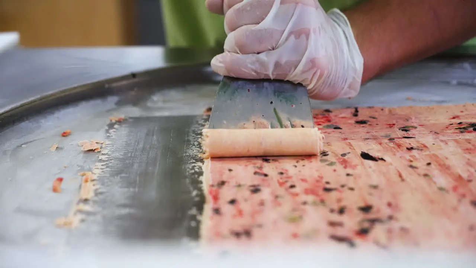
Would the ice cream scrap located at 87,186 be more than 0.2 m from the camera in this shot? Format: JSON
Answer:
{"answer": true}
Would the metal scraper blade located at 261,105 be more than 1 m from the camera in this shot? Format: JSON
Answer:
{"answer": false}
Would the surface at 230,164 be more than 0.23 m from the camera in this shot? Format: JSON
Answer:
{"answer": true}
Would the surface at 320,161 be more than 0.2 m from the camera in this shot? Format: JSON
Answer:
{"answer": true}
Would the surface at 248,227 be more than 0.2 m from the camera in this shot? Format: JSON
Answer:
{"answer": true}
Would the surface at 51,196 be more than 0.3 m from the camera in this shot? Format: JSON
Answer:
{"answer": true}
